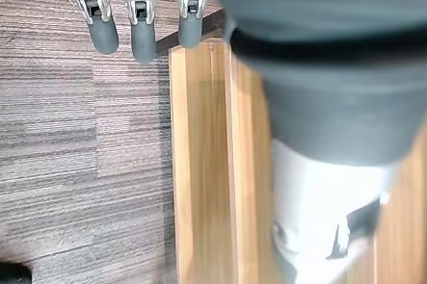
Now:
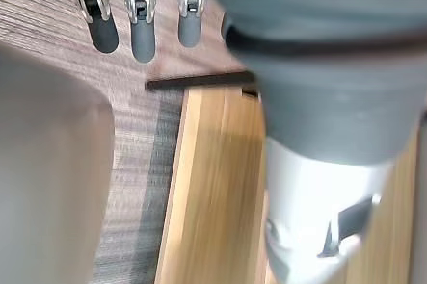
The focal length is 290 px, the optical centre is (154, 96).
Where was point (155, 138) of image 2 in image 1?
[159, 97]
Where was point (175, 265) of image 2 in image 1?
[189, 199]
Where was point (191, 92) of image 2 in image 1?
[174, 52]
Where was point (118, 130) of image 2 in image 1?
[123, 98]
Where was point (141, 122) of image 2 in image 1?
[143, 88]
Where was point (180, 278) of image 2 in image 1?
[195, 209]
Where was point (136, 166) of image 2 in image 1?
[147, 124]
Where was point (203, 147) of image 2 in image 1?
[196, 98]
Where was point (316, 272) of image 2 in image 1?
on the gripper
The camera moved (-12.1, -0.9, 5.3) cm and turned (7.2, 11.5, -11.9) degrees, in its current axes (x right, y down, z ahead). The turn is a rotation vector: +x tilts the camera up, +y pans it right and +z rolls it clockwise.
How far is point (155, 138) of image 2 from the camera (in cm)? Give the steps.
Same point in image 1: (159, 97)
Lens distortion: small
Corrected for the turn = (159, 97) rotated by (-7.2, -11.5, 11.9) degrees = (96, 129)
Shift in x = 96 − 155 = -59 px
Pixels from centre = 96 − 154 = -58 px
Depth = (focal length × move right − pixels from centre × move ahead) ÷ shift = (290 × (-12.1) − (-58) × 5.3) ÷ (-59) = (-3509 − (-307.4)) ÷ (-59) = -3201.6 ÷ (-59) = 54.3 cm
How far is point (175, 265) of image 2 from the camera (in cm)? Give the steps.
Same point in image 1: (189, 199)
Lens distortion: small
Corrected for the turn = (189, 199) rotated by (-7.2, -11.5, 11.9) degrees = (104, 242)
Shift in x = 104 − 175 = -71 px
Pixels from centre = 104 − 154 = -50 px
Depth = (focal length × move right − pixels from centre × move ahead) ÷ shift = (290 × (-12.1) − (-50) × 5.3) ÷ (-71) = (-3509 − (-265)) ÷ (-71) = -3244 ÷ (-71) = 45.7 cm
